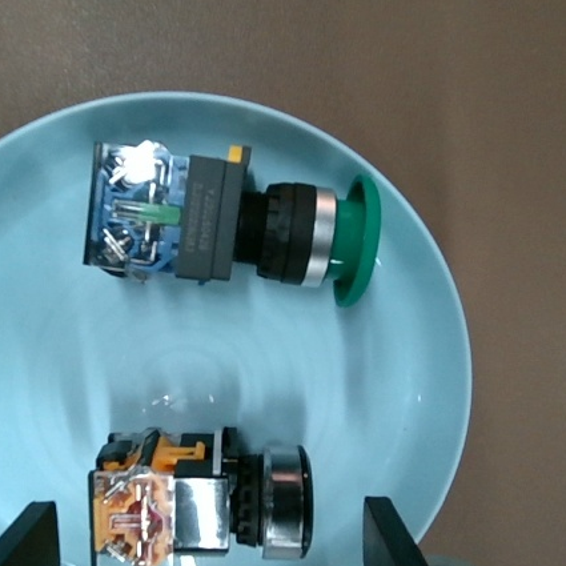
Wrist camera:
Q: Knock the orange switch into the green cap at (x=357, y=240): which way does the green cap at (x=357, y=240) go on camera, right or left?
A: right
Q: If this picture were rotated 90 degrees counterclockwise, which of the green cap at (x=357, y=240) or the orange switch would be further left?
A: the green cap
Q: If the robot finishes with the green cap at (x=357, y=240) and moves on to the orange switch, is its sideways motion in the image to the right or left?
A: left
